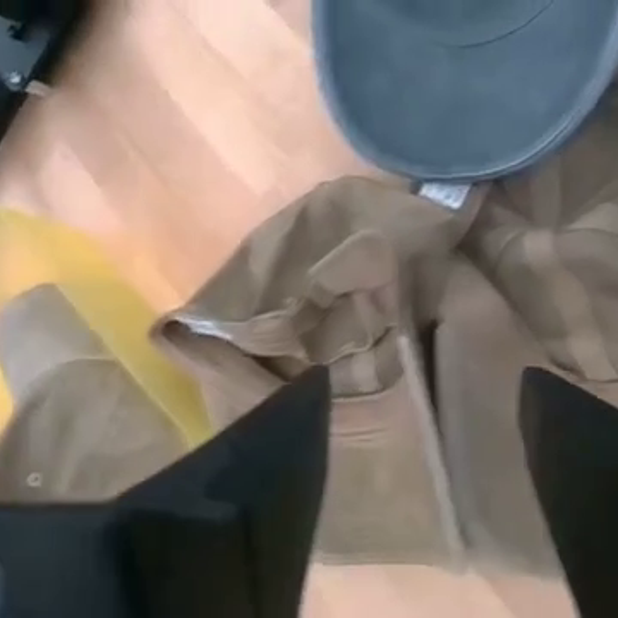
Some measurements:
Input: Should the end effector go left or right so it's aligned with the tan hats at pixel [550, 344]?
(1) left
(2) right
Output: 2
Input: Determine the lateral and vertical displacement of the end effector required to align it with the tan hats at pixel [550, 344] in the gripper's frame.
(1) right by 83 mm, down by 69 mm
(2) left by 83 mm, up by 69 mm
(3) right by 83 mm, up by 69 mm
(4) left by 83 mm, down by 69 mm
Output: 1
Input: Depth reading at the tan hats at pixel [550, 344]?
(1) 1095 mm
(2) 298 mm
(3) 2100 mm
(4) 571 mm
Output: 2
